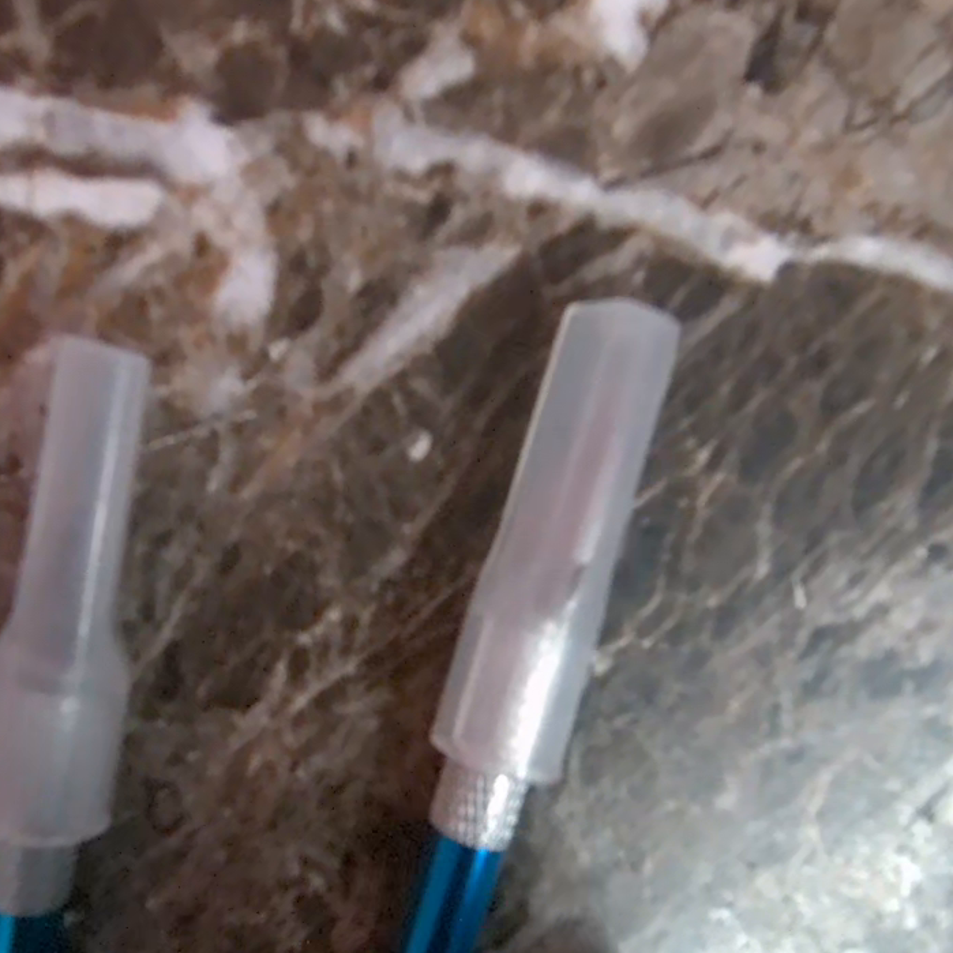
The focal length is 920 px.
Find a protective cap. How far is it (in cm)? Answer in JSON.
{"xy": [536, 608], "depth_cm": 8.6}
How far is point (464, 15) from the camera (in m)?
0.09
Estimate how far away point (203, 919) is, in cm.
9.5
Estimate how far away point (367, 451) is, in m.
0.09
